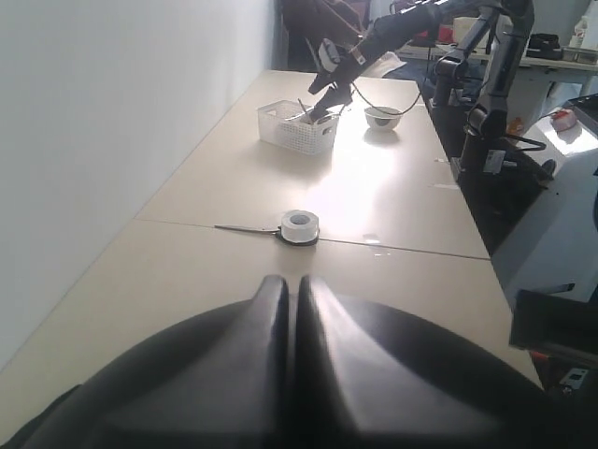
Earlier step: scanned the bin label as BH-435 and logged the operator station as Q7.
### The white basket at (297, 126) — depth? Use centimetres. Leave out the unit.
105.2

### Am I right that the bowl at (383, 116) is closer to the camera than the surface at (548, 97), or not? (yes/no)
Yes

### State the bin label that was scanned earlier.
BH-435

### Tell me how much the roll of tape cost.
I can't tell its price from a photo.

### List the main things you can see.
I can see a beige table, a white basket, a bowl, a roll of white tape, a thin dark stick-like object and a black robot arm.

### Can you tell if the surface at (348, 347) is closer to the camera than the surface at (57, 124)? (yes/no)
Yes

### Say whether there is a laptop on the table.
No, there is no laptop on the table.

